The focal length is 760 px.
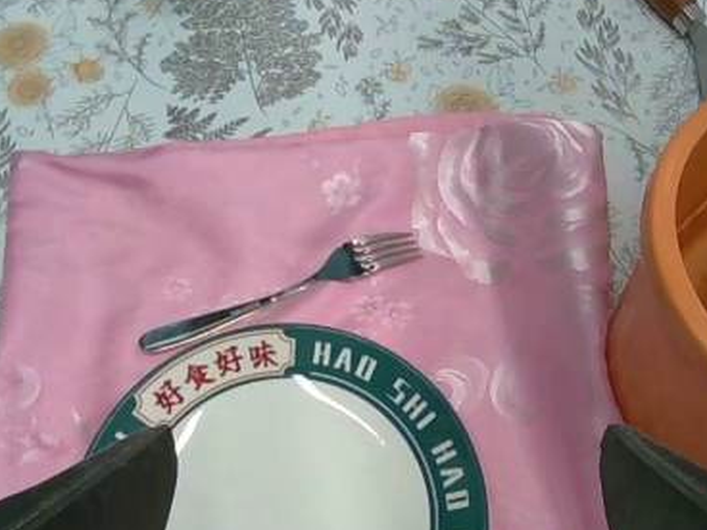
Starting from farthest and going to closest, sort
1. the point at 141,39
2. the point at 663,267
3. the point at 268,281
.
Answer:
the point at 141,39, the point at 268,281, the point at 663,267

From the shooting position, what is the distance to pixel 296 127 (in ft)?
1.61

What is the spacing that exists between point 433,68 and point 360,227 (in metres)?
0.14

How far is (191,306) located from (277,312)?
1.93 inches

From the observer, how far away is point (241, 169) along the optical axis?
45.9 centimetres

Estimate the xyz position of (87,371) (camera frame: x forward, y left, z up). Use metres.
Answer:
(0.408, 0.142, -0.058)

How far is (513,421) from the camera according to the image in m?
0.38

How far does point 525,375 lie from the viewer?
390 mm

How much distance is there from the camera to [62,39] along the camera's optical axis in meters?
0.54

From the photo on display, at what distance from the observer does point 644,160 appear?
0.47 meters

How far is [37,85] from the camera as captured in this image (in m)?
0.52

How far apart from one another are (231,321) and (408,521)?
5.79 inches

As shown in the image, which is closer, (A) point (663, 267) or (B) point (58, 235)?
(A) point (663, 267)

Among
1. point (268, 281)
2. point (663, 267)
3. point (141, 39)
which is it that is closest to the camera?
point (663, 267)

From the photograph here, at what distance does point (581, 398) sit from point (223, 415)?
180 mm

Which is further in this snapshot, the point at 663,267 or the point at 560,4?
the point at 560,4

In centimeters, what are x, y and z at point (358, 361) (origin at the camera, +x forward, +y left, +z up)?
(39.1, -0.3, -5.1)

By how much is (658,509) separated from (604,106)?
0.42m

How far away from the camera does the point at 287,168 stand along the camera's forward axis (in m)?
0.46

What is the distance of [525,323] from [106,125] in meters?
0.29

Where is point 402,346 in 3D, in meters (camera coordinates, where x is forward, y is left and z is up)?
(0.408, -0.027, -0.045)

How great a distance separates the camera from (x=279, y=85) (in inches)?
20.05

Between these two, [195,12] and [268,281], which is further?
[195,12]
